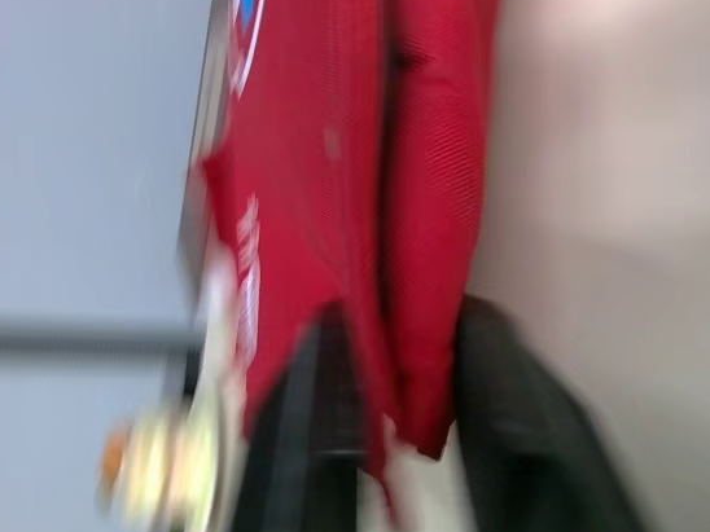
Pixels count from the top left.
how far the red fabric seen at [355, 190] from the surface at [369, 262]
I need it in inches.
Somewhere around 0.4 inches.

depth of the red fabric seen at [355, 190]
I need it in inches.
That's 3.1 inches.

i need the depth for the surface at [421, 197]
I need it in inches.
The depth is 3.0 inches.

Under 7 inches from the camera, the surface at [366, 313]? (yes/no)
yes

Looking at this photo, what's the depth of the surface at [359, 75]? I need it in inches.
Roughly 3.1 inches.

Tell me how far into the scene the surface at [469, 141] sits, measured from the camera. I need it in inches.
Approximately 3.1 inches.

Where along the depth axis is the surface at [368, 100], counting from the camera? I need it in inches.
Close to 3.1 inches.

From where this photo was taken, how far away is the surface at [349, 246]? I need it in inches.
Roughly 3.1 inches from the viewpoint.

